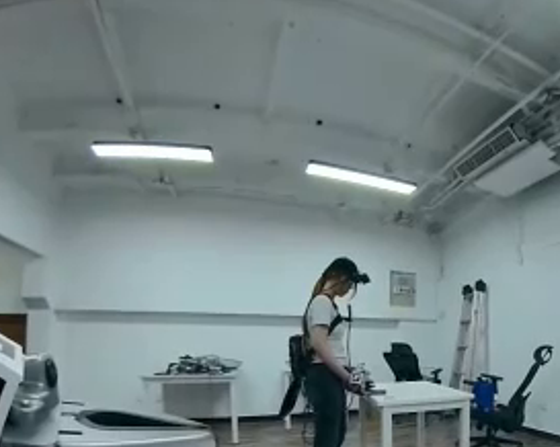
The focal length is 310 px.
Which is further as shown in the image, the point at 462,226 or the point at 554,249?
the point at 462,226

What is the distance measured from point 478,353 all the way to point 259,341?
2.911 metres

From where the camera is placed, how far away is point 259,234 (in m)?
4.524

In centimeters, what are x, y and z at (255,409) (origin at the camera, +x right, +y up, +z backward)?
(-47.3, -232.5, -372.4)

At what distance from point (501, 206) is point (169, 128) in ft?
13.524

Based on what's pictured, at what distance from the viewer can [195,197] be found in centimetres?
464.9

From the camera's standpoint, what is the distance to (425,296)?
172.83 inches

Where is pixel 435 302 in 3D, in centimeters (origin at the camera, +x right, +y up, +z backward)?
(240.9, -118.1, -437.3)

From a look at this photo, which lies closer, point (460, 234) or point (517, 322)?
point (517, 322)

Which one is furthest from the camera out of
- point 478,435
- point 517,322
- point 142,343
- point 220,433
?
point 142,343

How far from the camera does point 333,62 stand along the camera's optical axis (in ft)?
9.340

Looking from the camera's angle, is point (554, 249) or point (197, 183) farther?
point (197, 183)

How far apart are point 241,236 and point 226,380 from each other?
75.19 inches

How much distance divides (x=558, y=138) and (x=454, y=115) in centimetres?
115.1

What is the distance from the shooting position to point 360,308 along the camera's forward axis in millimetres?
4250

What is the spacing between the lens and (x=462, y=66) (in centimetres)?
229.5

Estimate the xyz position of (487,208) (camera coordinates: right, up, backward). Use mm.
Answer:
(2705, 369, -3649)

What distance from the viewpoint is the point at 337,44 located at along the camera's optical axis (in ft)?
8.748

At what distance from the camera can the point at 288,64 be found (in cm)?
296.0

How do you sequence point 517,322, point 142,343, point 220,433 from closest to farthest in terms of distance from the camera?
1. point 517,322
2. point 220,433
3. point 142,343

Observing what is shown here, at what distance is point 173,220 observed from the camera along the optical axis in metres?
4.514

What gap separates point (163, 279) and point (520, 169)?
438.2cm

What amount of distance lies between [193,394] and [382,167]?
3785 millimetres
